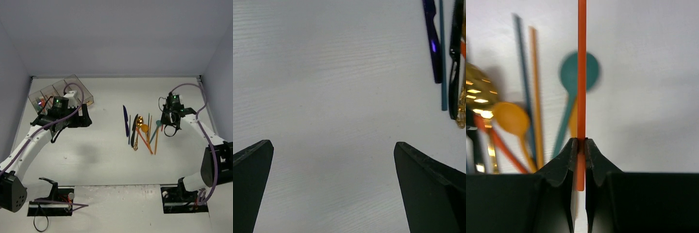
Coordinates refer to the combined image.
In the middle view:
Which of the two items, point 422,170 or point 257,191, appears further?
point 257,191

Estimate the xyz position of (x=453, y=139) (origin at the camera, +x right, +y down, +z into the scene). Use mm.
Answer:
(170, 37, 382)

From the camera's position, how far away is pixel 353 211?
331 mm

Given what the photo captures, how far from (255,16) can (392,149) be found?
0.248 m

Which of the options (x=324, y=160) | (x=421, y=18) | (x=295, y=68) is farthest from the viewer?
(x=421, y=18)

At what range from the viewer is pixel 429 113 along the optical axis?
35.9 centimetres

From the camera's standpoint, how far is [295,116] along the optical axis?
28.7cm

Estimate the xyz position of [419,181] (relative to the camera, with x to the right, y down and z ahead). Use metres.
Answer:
(0.031, 0.029, 0.104)

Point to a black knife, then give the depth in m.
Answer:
(457, 38), 0.357 m

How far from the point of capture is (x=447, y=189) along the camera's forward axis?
0.254 ft

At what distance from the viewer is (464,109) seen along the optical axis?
381mm

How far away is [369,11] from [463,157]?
0.280m

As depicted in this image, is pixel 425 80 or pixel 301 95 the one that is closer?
pixel 301 95

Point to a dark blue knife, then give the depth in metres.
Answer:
[429, 21], 0.338 metres

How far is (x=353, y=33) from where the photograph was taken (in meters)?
0.302

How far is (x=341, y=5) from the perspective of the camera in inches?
11.51

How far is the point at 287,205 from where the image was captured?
0.971 ft

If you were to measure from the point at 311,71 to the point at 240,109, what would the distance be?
0.311 ft
